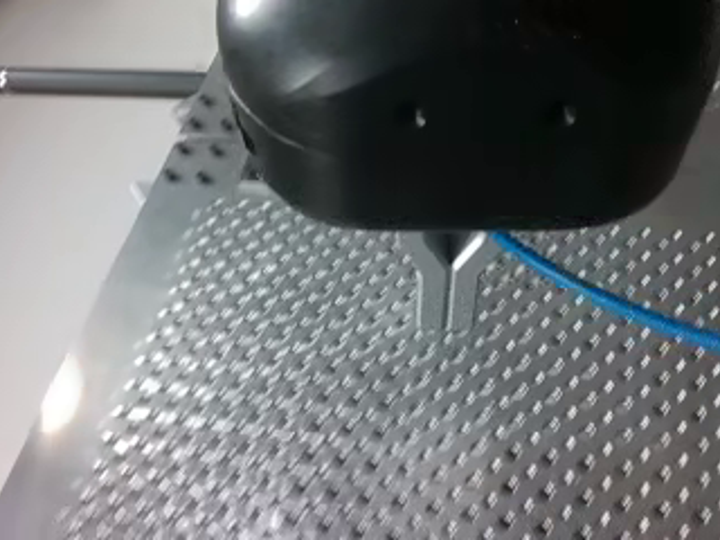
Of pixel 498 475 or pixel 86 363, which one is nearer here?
pixel 498 475

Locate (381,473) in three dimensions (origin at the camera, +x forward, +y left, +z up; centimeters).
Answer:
(39.7, -1.3, -11.9)

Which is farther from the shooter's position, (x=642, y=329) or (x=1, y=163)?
(x=1, y=163)

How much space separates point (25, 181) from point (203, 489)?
1.126 ft

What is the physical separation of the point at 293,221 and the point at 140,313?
0.13 meters

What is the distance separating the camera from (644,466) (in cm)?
36.9

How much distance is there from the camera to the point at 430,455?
397 mm

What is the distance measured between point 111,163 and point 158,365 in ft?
0.71

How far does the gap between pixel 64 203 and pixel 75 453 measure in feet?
0.75

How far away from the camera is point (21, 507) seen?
429 mm

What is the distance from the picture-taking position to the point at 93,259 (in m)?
0.54

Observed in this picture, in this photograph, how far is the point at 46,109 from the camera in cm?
66.2

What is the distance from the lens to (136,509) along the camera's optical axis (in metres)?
0.41

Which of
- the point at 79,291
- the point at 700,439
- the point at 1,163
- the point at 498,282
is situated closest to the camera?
the point at 700,439

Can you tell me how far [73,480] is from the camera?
43.3cm

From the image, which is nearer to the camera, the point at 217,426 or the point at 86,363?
the point at 217,426

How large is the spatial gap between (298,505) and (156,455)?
10.0 cm

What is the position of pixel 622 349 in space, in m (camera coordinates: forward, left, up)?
(0.416, -0.162, -0.049)

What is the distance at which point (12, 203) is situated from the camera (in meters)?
0.59

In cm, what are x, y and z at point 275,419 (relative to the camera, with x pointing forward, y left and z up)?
(43.0, 5.3, -9.4)

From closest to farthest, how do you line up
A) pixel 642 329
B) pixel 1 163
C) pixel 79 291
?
pixel 642 329
pixel 79 291
pixel 1 163

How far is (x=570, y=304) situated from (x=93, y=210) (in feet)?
1.26

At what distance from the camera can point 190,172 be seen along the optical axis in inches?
22.58
